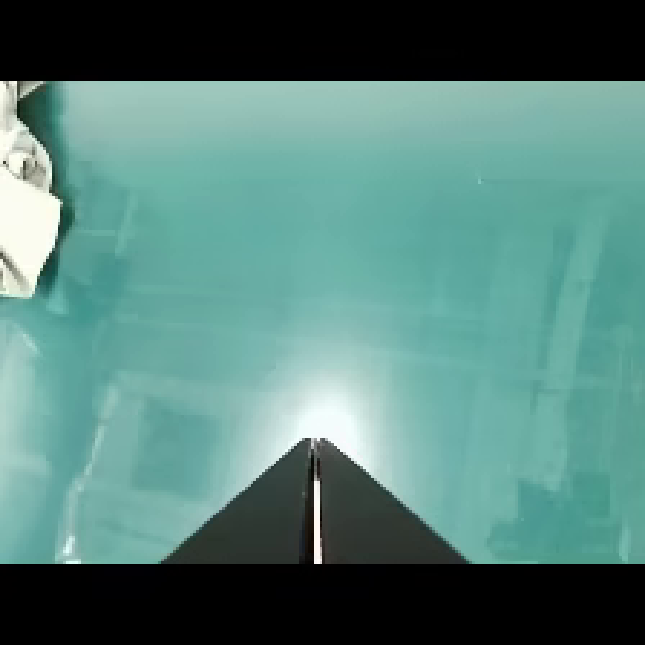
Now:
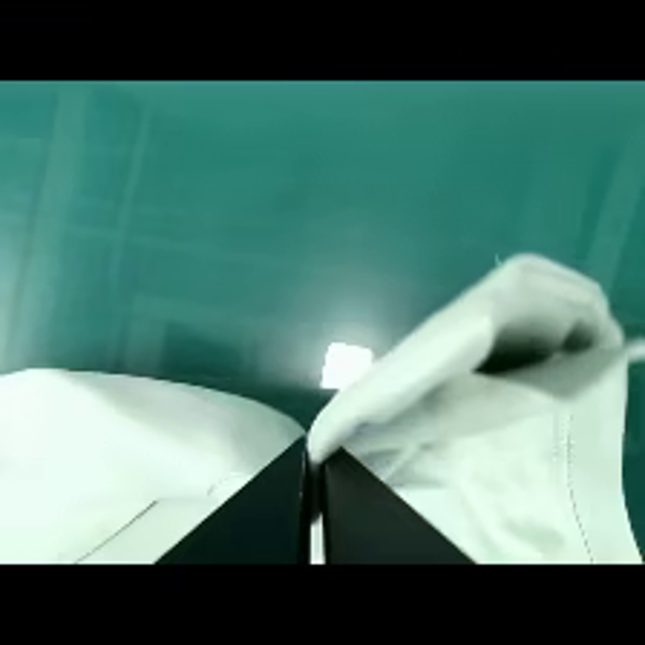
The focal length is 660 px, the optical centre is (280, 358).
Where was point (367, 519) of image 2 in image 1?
on the gripper
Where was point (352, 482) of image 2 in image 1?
on the gripper
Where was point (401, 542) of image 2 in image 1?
on the gripper
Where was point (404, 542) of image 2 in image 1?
on the gripper
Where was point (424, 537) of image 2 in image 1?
on the gripper
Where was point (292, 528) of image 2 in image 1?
on the gripper
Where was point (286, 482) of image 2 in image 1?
on the gripper
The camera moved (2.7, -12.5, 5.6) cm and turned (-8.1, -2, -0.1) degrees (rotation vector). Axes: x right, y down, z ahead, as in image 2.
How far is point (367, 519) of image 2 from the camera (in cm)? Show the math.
In image 1: it moves with the camera, so can't triangulate
Estimated depth ≈ 11.8 cm
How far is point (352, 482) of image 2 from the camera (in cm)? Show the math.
In image 1: it moves with the camera, so can't triangulate
Estimated depth ≈ 13.5 cm
